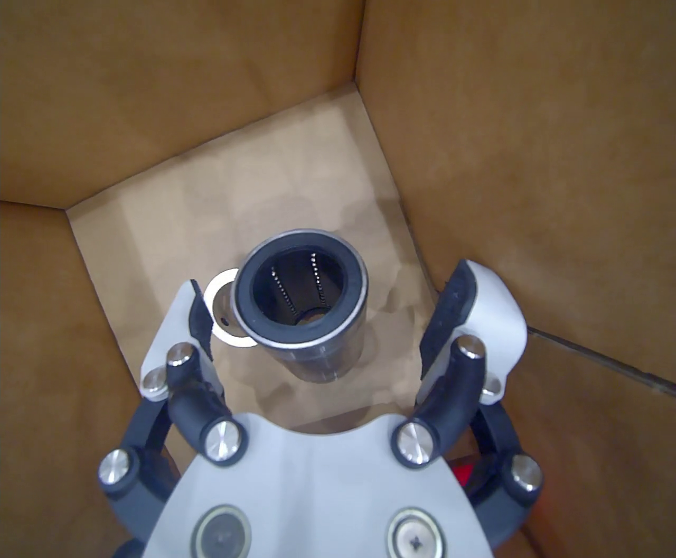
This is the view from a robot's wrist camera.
camera-nearest of the point at column 188, row 142 and the point at column 131, row 105: The point at column 131, row 105.
depth to the point at column 356, row 180: 6.2 inches.
the point at column 50, row 389 distance to camera: 4.9 inches.
depth reading for the point at column 501, row 424: 2.8 inches.
dist the point at column 134, row 200 to the point at column 50, row 389: 4.7 inches.
the point at column 356, row 180–the point at column 501, row 424 distance: 5.4 inches.
